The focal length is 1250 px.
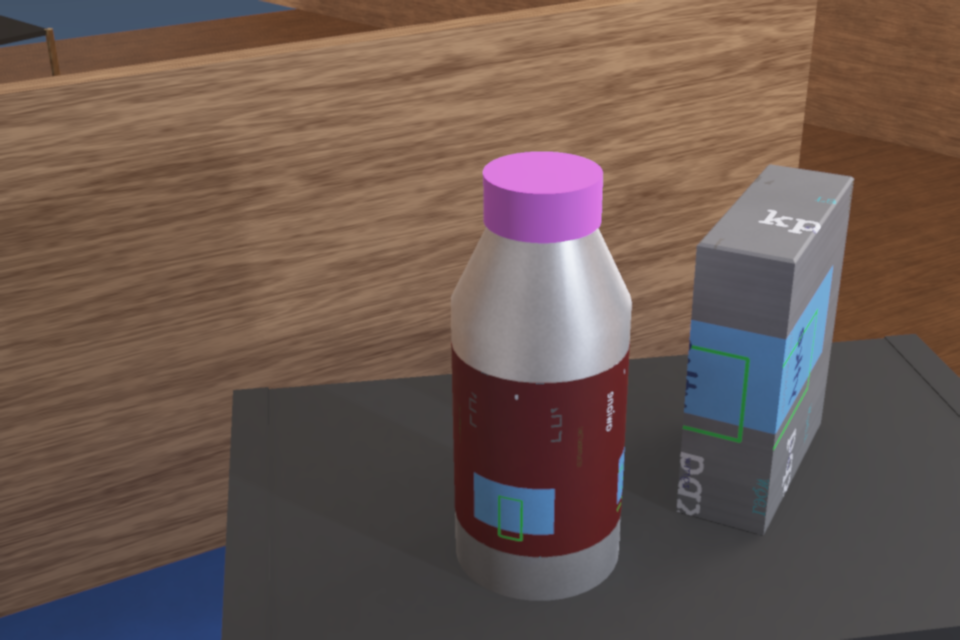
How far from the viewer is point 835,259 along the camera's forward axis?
1.262 ft

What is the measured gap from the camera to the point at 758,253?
0.33 meters

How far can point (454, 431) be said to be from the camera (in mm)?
343

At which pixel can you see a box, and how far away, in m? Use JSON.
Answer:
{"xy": [761, 344], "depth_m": 0.344}

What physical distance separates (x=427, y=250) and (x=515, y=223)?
51.1 cm

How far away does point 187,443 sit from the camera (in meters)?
0.78

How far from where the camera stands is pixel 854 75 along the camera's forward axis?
3439mm

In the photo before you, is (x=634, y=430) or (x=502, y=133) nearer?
(x=634, y=430)

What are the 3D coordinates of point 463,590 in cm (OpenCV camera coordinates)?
(-0.5, 7.6, 35.0)

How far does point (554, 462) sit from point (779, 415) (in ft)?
0.24

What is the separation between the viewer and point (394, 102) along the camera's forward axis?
0.76 metres

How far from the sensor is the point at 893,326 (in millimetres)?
2461

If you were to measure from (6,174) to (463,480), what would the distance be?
0.42m

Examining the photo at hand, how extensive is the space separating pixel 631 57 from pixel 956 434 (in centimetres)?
46.9

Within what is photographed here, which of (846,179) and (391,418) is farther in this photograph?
(391,418)

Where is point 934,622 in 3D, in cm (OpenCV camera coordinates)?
(12.2, 8.1, 33.6)

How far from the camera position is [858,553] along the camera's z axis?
0.36 metres

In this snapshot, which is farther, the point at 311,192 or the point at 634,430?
the point at 311,192
